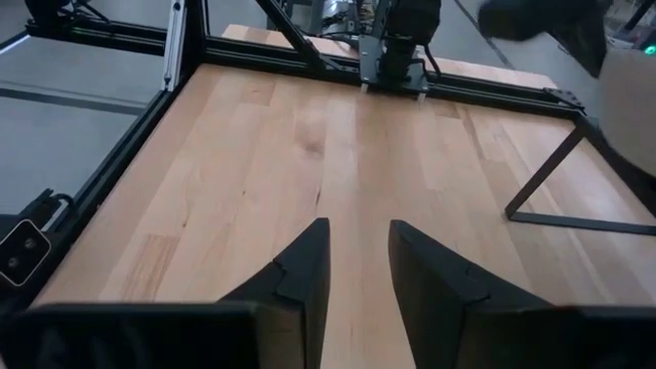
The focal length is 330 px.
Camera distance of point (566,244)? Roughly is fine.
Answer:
41 cm
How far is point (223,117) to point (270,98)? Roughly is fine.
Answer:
9 cm
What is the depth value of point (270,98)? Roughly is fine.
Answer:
54 cm
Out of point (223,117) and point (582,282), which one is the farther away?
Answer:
point (223,117)
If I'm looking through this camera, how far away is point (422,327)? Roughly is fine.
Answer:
8 cm
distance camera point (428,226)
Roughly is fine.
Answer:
40 cm
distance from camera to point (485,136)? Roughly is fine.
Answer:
56 cm
